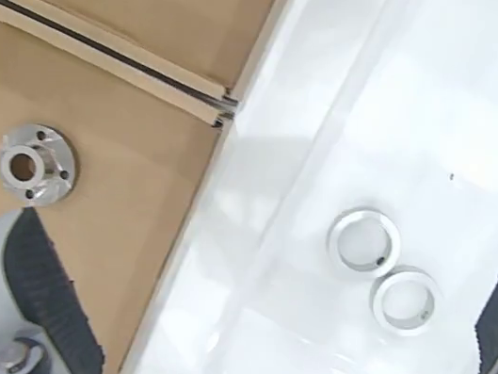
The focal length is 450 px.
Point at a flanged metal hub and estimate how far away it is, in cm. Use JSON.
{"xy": [37, 166], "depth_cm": 29.2}
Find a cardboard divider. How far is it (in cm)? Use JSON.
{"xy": [45, 24], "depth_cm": 23.4}
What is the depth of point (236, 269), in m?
0.328
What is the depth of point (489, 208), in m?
0.311
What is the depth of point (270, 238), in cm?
32.0
